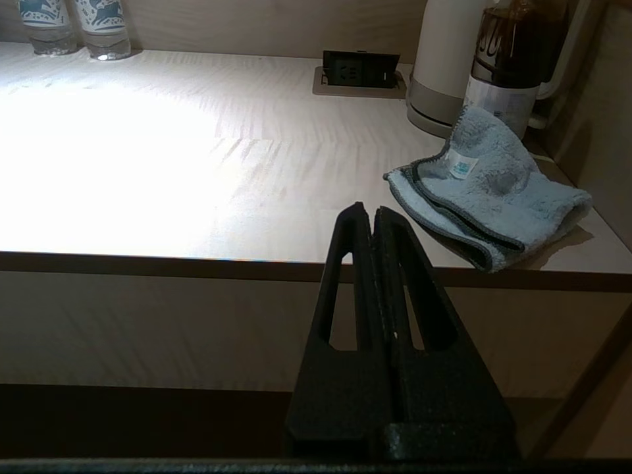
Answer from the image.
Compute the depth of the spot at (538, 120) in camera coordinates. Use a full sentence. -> The distance between the camera and the spot at (538, 120) comes out to 17.7in.
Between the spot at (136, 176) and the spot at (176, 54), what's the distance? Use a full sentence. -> The spot at (176, 54) lies at a distance from the spot at (136, 176) of about 15.3in.
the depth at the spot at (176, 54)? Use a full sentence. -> In camera coordinates, the spot at (176, 54) has a depth of 27.6in.
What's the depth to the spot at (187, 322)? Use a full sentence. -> The spot at (187, 322) sits 13.7in from the camera.
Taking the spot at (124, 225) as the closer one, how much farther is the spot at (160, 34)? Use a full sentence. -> The difference in camera distance, the spot at (160, 34) minus the spot at (124, 225), is 14.5in.
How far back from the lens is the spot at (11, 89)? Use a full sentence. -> The spot at (11, 89) has a depth from the camera of 21.9in.
